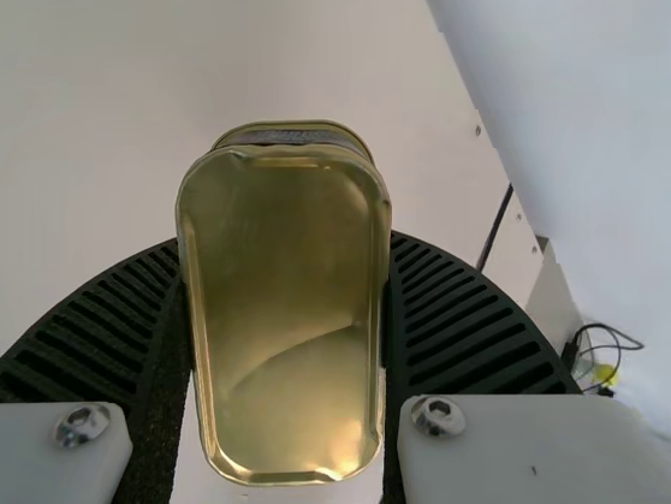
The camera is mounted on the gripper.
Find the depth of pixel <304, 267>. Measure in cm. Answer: From the lens, pixel <304, 267> is about 10.9 cm away.
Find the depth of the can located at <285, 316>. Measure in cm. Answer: From the lens, the can located at <285, 316> is about 11.2 cm away.
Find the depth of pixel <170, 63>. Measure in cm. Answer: From the lens, pixel <170, 63> is about 30.3 cm away.
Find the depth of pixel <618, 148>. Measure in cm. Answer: From the lens, pixel <618, 148> is about 67.2 cm away.
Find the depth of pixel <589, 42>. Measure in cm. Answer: From the lens, pixel <589, 42> is about 52.8 cm away.
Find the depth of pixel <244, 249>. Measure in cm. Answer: From the lens, pixel <244, 249> is about 10.7 cm away.
